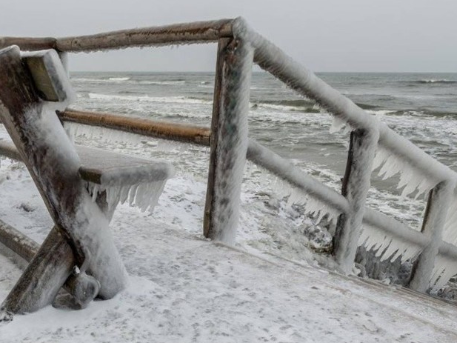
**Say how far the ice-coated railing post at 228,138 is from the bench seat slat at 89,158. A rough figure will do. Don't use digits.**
eighty-five centimetres

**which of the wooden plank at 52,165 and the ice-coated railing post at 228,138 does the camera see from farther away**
the ice-coated railing post

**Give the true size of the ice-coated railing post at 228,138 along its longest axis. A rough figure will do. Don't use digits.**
one hundred nine centimetres

